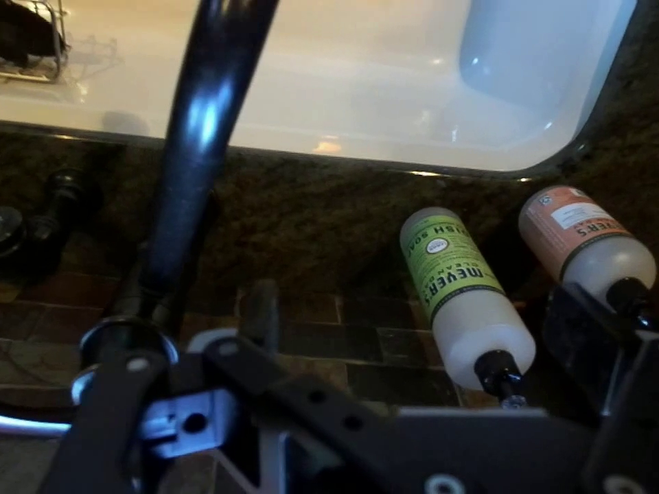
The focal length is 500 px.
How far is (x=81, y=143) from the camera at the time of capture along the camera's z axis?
0.427m

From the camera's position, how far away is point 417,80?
611 millimetres

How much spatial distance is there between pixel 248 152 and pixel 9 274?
0.262 m

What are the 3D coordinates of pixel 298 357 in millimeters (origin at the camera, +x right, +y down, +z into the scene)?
(-27, 99, 447)

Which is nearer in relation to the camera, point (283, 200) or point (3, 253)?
point (3, 253)

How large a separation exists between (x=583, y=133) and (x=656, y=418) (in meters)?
0.445

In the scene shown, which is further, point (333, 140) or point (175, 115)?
point (333, 140)

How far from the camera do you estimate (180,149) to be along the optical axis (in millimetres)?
174

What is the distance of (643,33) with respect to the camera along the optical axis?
1.378 ft

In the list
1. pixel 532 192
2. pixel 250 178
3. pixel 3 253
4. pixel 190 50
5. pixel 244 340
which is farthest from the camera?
pixel 532 192

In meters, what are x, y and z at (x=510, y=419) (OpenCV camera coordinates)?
(0.034, 0.033, 0.096)

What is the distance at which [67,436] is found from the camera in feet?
0.282

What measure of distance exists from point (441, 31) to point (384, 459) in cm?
62.1

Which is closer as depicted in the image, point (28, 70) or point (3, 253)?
point (3, 253)

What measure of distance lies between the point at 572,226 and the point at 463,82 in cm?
26.6

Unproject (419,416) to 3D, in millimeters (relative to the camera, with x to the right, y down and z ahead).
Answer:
(17, 33, 98)

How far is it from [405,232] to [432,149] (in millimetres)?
86

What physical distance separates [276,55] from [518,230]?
342mm

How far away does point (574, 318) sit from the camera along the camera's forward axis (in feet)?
0.474

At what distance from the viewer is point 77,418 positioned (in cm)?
9.1

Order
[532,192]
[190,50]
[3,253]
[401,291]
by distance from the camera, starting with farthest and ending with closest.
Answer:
[401,291] → [532,192] → [3,253] → [190,50]

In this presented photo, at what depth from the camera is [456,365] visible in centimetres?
35.0

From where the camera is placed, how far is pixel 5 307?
441 mm
